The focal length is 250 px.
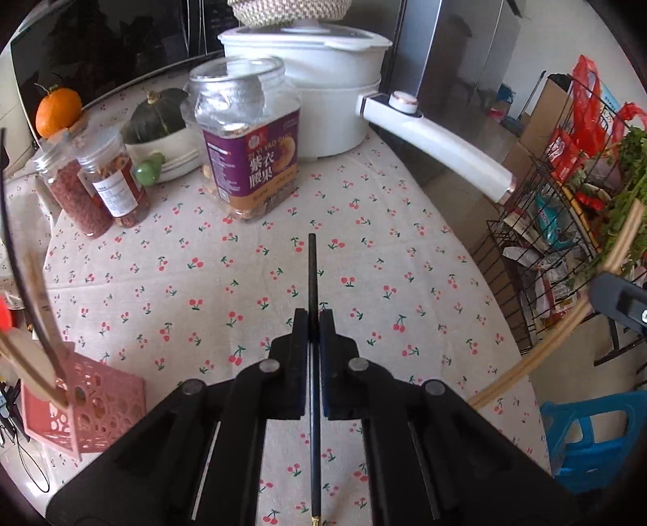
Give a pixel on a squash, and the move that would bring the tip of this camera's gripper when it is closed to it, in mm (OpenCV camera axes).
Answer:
(162,134), offset (-191, -188, 118)

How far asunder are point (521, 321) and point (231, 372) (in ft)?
1.606

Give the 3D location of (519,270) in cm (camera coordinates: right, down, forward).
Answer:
(40.6, 3.3, 36.2)

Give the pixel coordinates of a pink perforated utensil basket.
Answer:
[89, 409]

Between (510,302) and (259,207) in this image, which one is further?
(510,302)

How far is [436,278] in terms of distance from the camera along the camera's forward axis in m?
0.248

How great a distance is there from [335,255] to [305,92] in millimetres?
184

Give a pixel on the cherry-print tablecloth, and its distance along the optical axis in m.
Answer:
(404, 283), 0.244 m

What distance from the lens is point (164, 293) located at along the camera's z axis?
0.217 meters

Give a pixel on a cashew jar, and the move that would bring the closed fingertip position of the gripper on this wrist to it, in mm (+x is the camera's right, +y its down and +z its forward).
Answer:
(251, 154), offset (-53, -122, 69)

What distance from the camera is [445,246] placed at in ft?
0.900

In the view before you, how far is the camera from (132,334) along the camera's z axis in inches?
7.42

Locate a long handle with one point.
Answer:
[437,138]

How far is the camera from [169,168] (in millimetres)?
265

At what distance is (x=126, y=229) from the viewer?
9.92 inches

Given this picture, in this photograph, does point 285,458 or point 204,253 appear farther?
point 204,253

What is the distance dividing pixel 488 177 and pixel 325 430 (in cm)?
29.1

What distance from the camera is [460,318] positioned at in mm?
222

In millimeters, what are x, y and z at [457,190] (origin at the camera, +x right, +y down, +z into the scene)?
(566, -248, 828)

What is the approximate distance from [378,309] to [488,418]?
0.561 ft

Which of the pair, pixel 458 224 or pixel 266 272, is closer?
pixel 266 272

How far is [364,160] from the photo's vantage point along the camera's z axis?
0.349 m

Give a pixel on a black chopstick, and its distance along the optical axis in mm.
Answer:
(311, 275), 139 mm
